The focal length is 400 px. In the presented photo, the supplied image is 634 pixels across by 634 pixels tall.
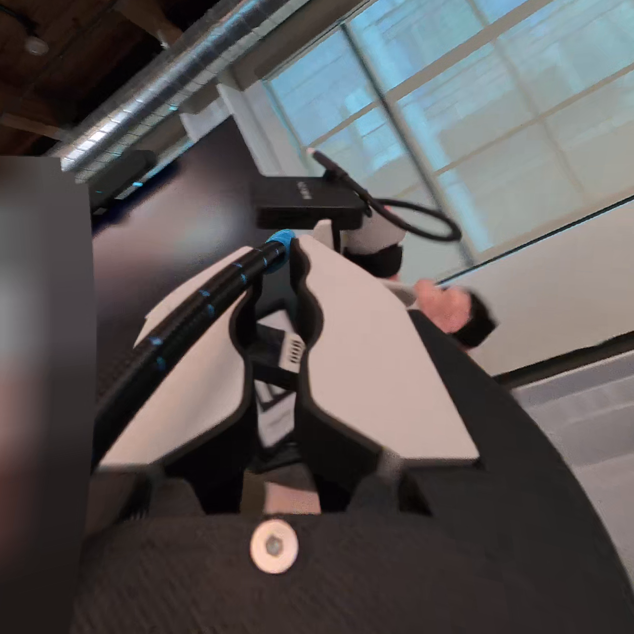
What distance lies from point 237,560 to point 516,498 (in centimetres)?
4.1

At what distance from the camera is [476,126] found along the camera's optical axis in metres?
2.660

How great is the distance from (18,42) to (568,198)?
375.9cm

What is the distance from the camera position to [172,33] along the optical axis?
97.39 inches

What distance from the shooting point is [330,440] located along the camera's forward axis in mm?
73

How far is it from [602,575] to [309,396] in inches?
1.78

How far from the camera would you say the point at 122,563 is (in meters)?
0.051

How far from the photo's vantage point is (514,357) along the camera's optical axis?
2.805 metres

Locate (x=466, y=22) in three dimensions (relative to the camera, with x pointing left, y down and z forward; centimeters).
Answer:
(-99.4, -200.3, 254.0)

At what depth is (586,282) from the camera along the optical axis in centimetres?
261.0

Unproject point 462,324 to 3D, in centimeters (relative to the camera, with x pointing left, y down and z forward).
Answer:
(-9.4, 0.1, 27.7)

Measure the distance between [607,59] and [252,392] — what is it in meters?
3.314

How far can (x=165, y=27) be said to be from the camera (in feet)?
7.911

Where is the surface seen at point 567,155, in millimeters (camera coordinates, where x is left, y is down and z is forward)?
(-1557, -1051, 2556)

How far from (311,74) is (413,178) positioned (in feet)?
3.745

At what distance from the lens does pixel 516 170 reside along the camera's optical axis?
8.692ft

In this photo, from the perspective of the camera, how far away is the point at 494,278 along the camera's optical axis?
108.31 inches
